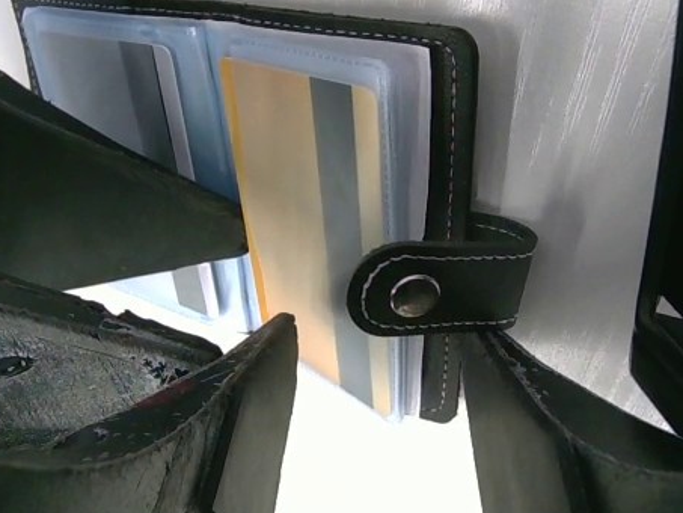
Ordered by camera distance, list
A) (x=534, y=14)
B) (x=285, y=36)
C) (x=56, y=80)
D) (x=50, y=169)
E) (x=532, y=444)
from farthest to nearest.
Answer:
(x=56, y=80), (x=50, y=169), (x=285, y=36), (x=534, y=14), (x=532, y=444)

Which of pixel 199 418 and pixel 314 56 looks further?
pixel 314 56

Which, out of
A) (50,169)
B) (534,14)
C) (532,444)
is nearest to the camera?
(532,444)

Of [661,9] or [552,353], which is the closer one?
[661,9]

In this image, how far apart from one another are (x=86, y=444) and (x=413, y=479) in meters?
0.138

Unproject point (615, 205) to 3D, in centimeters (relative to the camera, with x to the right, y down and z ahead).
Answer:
(5.4, -1.0, 11.3)

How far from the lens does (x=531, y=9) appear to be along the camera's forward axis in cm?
10.5

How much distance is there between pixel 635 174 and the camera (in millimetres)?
108

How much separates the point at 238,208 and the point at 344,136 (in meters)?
0.053

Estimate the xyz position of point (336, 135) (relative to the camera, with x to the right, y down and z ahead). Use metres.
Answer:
(-0.001, -0.025, 0.124)

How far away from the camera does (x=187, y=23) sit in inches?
5.76

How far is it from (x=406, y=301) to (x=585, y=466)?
2.15 inches

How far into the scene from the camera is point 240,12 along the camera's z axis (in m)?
0.140

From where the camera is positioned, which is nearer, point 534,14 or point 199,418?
point 199,418

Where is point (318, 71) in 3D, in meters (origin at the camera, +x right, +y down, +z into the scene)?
(-0.004, -0.038, 0.121)

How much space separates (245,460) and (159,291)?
0.121m

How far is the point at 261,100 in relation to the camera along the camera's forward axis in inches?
5.30

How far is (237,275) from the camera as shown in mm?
179

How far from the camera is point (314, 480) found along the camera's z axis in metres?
0.227

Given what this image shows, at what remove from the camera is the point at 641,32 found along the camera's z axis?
0.096 meters

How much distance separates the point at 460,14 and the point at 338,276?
0.213 feet

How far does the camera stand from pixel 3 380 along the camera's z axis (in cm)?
11.0
